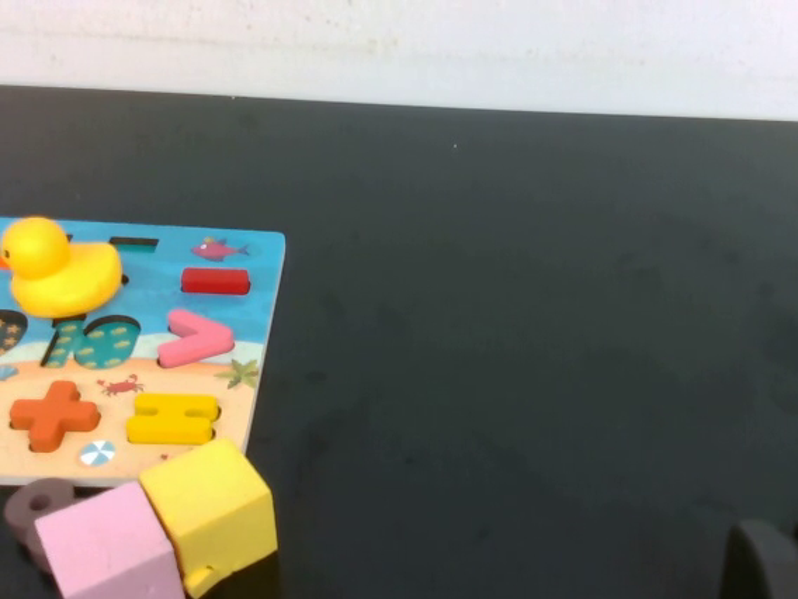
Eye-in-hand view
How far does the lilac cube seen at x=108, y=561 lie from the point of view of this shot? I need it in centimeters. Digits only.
26.5

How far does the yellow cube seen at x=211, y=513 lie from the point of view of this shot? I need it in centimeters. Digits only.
27.9

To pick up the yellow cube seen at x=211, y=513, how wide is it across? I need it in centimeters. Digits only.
3.5

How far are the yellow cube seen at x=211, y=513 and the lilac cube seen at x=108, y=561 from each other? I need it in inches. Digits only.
1.3

